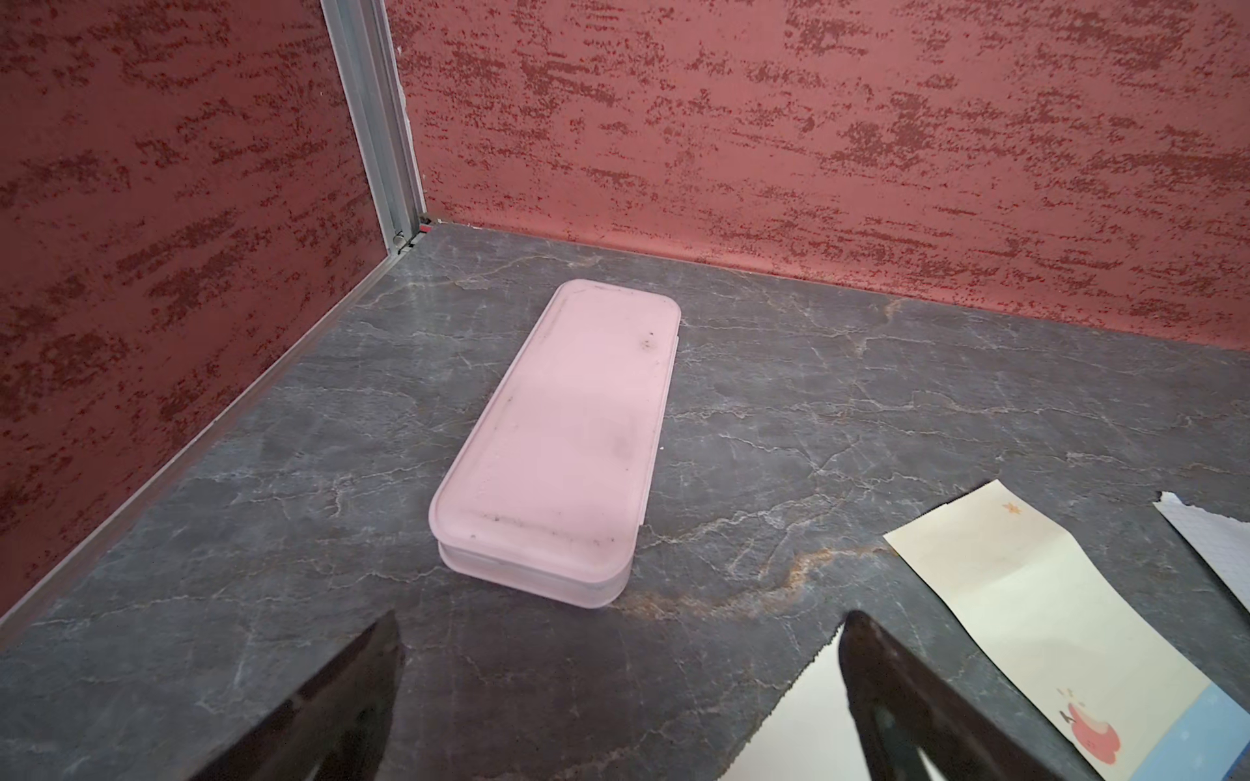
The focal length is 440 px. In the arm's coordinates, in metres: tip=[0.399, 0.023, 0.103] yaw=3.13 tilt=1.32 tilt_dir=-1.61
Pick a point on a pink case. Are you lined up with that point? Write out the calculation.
Pink case: pixel (540, 500)
Spot straight below the gripper: (596, 747)
Gap right in the image ≈ -0.029 m
Gap up in the image ≈ 0.075 m
Image right, in the arm's axes = (cos(yaw), sin(yaw)) = (cos(3.13), sin(3.13)) = (-1.000, 0.012)
Image up, in the arm's axes = (-sin(yaw), cos(yaw)) = (-0.012, -1.000)
Move = gap right × image right + gap up × image up = -0.029 × (-1.000, 0.012) + 0.075 × (-0.012, -1.000) = (0.028, -0.075) m
Target = tip + move = (0.399, 0.023) + (0.028, -0.075) = (0.427, -0.052) m
Distance to move = √(0.028² + (-0.075)²) = 0.080 m
Lined up (within 0.02 m)? 0.080 ≥ 0.02, so no
